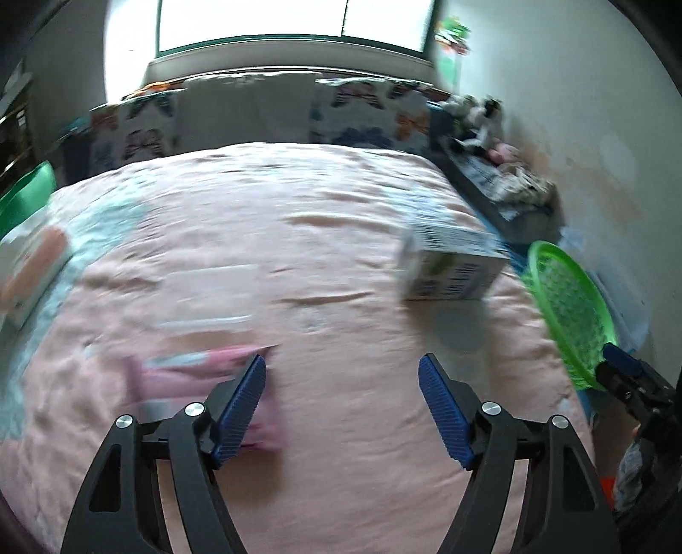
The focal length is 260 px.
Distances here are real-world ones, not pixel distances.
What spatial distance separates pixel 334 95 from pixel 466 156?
2.258 ft

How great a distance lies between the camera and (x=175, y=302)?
21.3 centimetres

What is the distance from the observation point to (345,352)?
0.209m

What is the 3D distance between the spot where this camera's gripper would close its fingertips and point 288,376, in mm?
76

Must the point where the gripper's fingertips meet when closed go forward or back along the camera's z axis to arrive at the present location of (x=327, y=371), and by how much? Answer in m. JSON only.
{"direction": "forward", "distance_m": 0.065}

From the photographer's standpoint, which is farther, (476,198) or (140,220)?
(476,198)

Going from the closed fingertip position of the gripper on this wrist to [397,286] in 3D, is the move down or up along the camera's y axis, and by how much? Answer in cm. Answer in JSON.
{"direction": "up", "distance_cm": 3.8}

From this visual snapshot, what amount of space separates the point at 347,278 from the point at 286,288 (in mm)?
61

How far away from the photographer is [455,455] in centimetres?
6.7

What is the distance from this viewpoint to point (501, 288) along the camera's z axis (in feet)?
0.918

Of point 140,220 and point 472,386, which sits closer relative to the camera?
point 472,386

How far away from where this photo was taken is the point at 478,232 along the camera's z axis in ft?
0.785

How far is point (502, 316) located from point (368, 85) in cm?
110.2

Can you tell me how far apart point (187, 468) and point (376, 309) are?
20.7 cm

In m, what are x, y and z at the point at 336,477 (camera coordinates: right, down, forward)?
(-0.002, 0.127, 0.144)

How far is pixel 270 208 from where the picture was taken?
0.318m

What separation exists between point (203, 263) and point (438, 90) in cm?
168.7

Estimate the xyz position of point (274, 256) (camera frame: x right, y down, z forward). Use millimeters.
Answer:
(-68, -34, 264)

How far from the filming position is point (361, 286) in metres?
0.255

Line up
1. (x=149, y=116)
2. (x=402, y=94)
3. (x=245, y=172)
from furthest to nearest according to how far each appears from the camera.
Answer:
(x=402, y=94) > (x=149, y=116) > (x=245, y=172)

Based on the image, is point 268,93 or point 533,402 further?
point 268,93

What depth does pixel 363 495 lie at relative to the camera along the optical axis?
0.137 meters

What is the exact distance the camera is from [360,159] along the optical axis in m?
0.446

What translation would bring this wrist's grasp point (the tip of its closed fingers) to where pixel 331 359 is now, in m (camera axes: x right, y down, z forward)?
(-0.006, 0.021, 0.072)

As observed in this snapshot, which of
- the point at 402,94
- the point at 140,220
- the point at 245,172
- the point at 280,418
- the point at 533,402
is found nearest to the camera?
the point at 280,418

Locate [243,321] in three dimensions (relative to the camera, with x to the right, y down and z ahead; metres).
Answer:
(-0.082, 0.027, 0.212)

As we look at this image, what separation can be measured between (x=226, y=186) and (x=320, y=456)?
363mm
